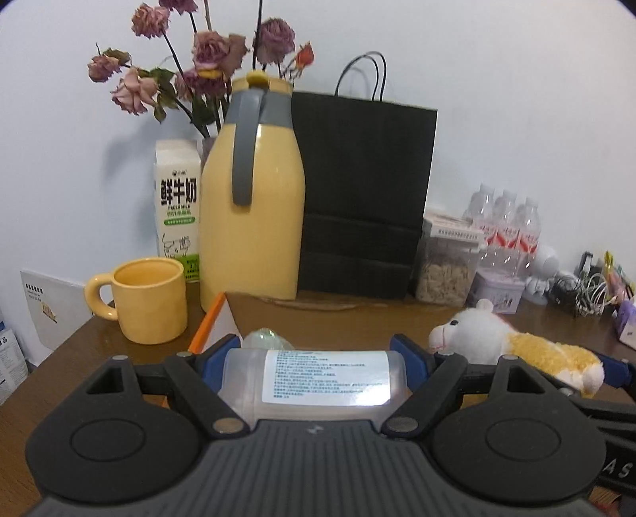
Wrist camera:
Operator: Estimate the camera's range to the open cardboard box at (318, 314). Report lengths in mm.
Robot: 316
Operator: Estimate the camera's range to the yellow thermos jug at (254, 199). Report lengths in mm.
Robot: 316
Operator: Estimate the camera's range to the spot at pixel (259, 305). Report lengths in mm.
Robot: 308
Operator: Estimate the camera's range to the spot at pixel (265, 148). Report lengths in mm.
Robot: 312
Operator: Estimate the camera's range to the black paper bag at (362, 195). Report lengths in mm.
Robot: 456
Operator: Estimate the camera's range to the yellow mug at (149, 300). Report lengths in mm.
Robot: 286
